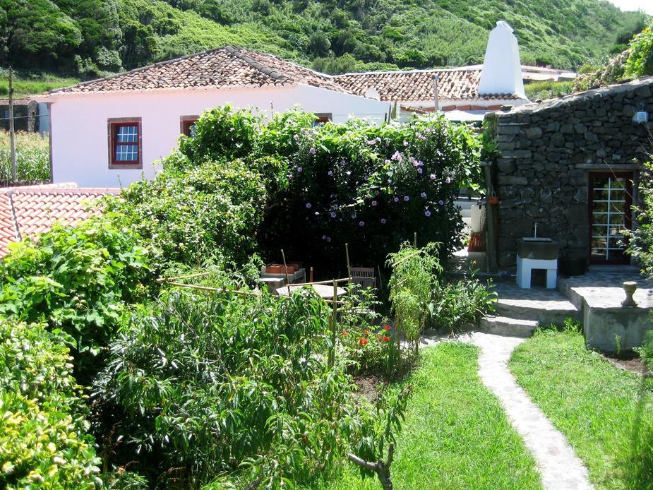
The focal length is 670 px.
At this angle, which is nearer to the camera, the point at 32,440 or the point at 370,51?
the point at 32,440

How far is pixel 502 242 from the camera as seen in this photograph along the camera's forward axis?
1186 cm

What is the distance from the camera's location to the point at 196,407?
4067 millimetres

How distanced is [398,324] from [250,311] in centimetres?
331

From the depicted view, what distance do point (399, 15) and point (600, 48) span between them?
16.3 metres

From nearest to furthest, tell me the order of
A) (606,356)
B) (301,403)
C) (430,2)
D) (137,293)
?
(301,403)
(137,293)
(606,356)
(430,2)

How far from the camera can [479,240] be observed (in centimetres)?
1326

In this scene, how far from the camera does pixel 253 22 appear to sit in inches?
2027

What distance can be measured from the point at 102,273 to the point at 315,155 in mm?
6425

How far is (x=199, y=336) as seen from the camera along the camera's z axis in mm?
4629

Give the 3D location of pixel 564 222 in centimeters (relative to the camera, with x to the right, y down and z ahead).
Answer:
(416, -40, 1174)

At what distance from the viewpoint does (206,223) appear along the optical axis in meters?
8.11

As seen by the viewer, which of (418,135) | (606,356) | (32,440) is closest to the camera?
(32,440)

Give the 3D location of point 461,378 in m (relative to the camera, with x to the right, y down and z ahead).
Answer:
(1.52, 1.50, 7.63)

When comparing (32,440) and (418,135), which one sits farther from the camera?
(418,135)

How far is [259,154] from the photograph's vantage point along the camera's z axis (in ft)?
36.6

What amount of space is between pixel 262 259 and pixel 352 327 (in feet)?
10.3

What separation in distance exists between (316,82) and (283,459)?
15722mm

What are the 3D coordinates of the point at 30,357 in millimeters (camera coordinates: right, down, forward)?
(-1671, 634, 3829)

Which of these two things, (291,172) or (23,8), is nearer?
(291,172)

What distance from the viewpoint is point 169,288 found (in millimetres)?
5822

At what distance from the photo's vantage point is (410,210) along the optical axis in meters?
10.7

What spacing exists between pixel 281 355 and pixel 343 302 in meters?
2.43
